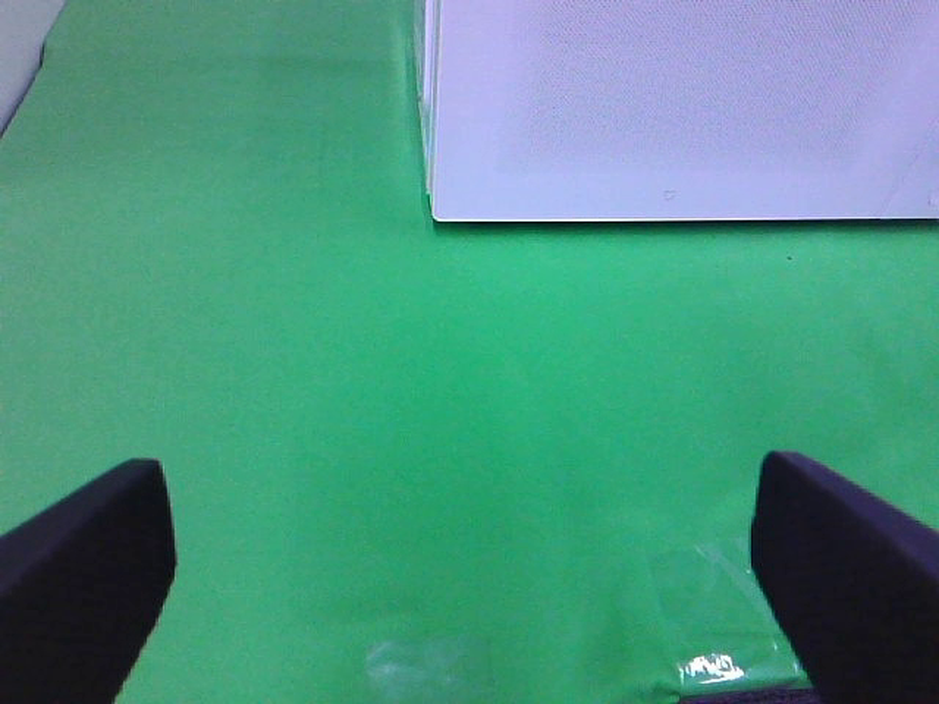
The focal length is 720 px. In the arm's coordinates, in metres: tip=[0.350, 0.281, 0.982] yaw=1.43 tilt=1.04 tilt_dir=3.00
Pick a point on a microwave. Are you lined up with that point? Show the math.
Microwave: pixel (675, 104)
Spot straight below the gripper: below the picture
Error right in the picture ≈ 0.131 m
Error up in the picture ≈ 0.329 m
Picture right, in the arm's axes = (cos(yaw), sin(yaw)) = (cos(1.43), sin(1.43)) = (0.140, 0.990)
Picture up, in the arm's axes = (-sin(yaw), cos(yaw)) = (-0.990, 0.140)
Move = error right × picture right + error up × picture up = 0.131 × (0.140, 0.990) + 0.329 × (-0.990, 0.140) = (-0.307, 0.176) m
Goal = tip + move = (0.350, 0.281) + (-0.307, 0.176) = (0.043, 0.457) m
Distance to move = √((-0.307)² + 0.176²) = 0.354 m
Lined up (within 0.02 m)? 0.354 ≥ 0.02, so no
